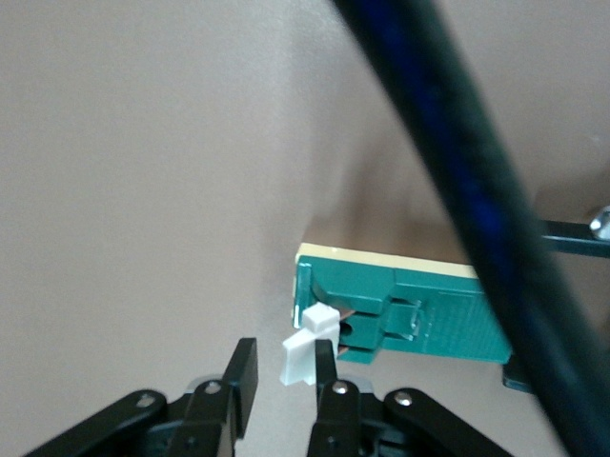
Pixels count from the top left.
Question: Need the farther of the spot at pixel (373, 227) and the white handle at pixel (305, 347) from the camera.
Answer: spot at pixel (373, 227)

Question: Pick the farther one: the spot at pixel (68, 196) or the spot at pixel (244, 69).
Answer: spot at pixel (68, 196)

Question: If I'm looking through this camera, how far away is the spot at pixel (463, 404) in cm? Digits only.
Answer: 24.6

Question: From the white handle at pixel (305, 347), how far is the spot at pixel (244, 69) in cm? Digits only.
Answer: 13.8

